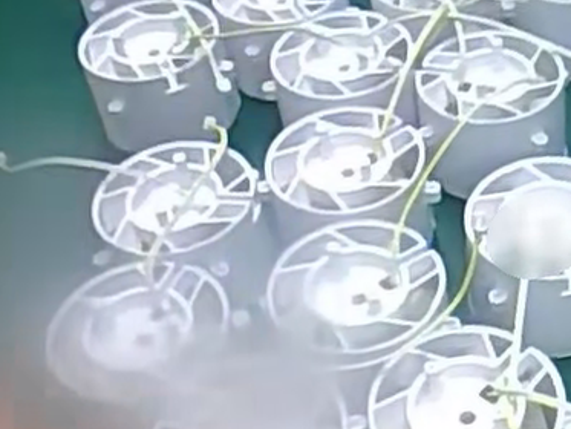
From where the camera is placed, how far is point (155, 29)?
1.345 feet

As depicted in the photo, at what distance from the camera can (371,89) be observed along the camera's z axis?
36.0 centimetres

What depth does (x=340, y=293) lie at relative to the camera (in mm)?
311

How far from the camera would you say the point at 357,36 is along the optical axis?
0.39 m

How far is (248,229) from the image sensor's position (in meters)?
0.34

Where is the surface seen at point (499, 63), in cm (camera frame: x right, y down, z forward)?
(7.2, -5.1, 36.8)

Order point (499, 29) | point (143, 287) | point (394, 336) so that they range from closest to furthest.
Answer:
point (394, 336)
point (143, 287)
point (499, 29)

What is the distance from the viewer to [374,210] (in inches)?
12.73

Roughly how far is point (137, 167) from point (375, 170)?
74 mm

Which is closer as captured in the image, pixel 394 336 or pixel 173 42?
pixel 394 336

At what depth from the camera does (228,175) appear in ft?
1.14

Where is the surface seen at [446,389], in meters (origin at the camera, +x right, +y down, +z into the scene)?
(0.041, 0.045, 0.280)

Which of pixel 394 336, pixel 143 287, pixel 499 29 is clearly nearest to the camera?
pixel 394 336

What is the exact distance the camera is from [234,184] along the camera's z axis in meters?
0.34

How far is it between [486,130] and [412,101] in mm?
27

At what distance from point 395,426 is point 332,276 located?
5.4cm

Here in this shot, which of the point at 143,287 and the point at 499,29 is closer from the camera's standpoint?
the point at 143,287

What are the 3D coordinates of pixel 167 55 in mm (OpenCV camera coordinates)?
(-40, -56, 400)

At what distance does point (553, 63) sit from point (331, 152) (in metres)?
0.08

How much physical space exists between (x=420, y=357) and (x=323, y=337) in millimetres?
29

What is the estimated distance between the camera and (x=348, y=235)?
1.051ft

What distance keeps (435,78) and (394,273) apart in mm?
83

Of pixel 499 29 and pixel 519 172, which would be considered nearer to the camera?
pixel 519 172
